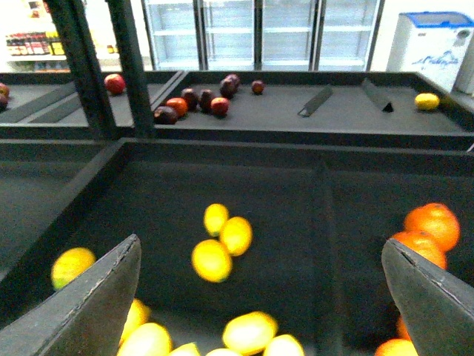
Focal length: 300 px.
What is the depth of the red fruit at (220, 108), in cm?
121.6
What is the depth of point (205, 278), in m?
0.551
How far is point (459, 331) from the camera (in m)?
0.071
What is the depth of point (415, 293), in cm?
8.4
